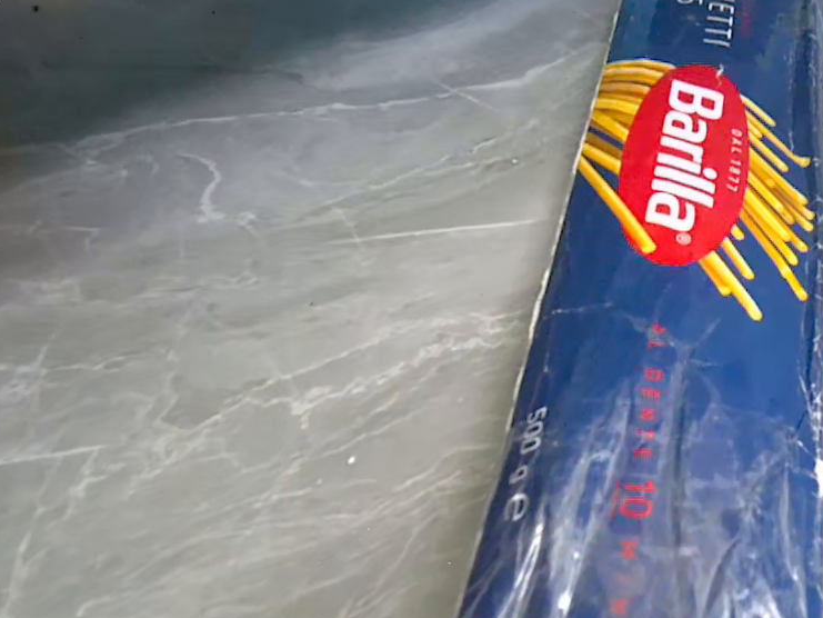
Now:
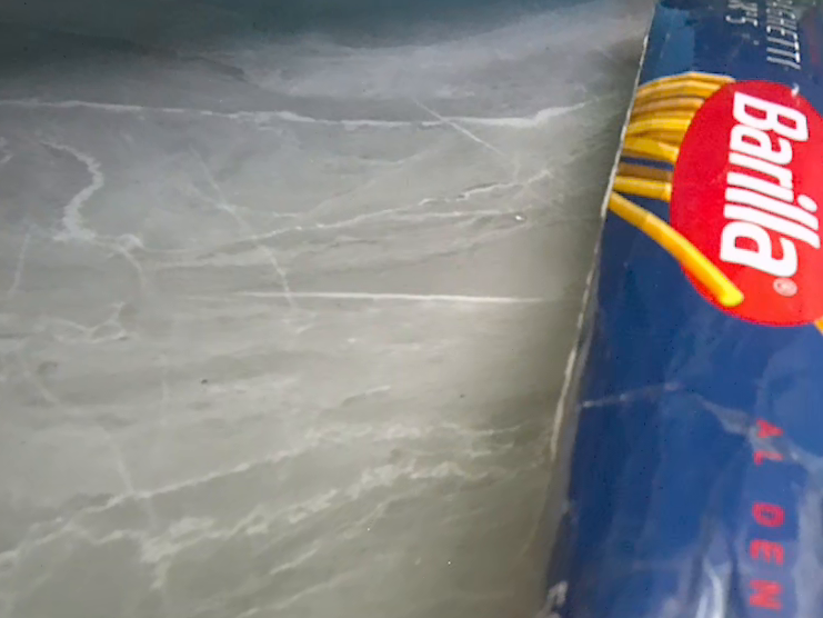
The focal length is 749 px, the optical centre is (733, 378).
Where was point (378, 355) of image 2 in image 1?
[422, 273]
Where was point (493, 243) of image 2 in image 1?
[496, 183]
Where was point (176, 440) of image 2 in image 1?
[300, 342]
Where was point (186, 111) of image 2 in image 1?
[267, 114]
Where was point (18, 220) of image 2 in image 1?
[173, 211]
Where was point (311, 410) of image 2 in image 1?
[382, 314]
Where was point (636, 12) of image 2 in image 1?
out of view
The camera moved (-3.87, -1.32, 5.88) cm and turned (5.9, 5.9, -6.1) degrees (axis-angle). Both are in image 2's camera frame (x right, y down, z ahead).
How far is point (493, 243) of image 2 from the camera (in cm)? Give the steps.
Same point in image 1: (496, 183)
Lens distortion: small, but non-square pixels can throw off triangulation
Depth ≈ 18.8 cm
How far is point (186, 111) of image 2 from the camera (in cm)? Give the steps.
Same point in image 1: (267, 114)
Lens distortion: small, but non-square pixels can throw off triangulation
Depth ≈ 20.5 cm
